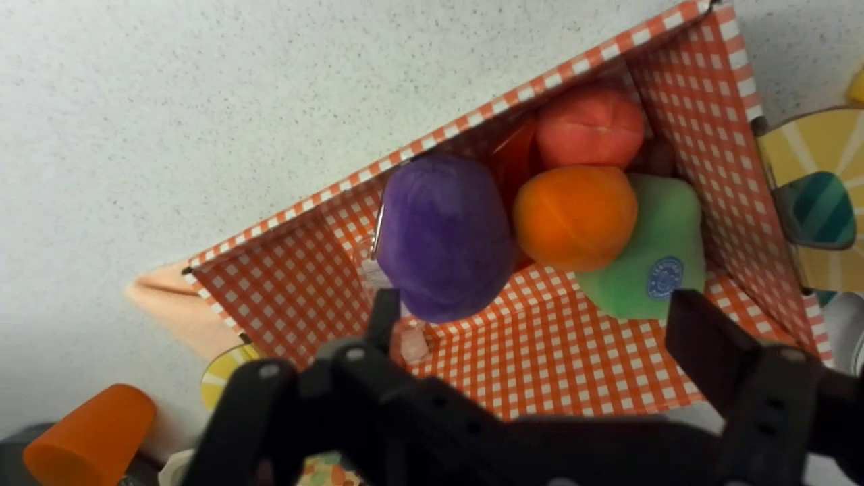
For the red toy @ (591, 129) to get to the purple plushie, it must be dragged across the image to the left.
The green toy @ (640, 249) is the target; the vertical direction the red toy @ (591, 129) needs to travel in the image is down.
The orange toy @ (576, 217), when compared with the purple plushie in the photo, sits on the right.
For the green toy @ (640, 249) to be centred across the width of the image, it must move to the left.
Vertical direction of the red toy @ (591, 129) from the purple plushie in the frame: up
